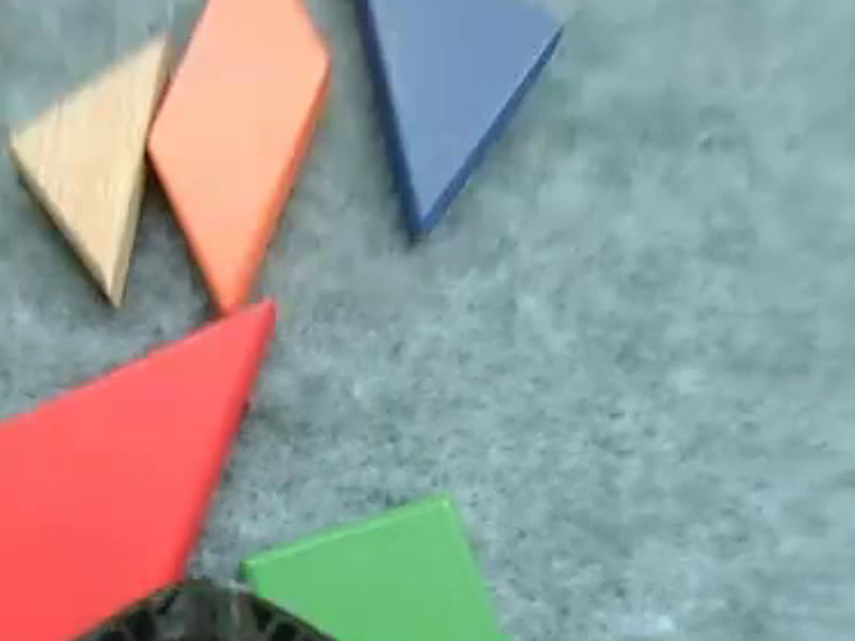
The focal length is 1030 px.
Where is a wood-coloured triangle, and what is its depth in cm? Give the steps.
Location: (81, 155)
Edge pixels: (13, 145), (144, 171)
Apparent span = sqrt((144 - 13)^2 + (171 - 145)^2) = 134 px
Real span: about 2.3 cm
Depth = focal length * real span / apparent span = 1030 * 2.3 / 134 = 17.7 cm
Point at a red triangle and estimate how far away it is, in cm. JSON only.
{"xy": [44, 522], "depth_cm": 16.0}
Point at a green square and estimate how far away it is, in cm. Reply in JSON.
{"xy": [387, 584], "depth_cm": 16.0}
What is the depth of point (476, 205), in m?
0.19
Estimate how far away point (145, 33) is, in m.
0.19
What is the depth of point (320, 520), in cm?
17.1
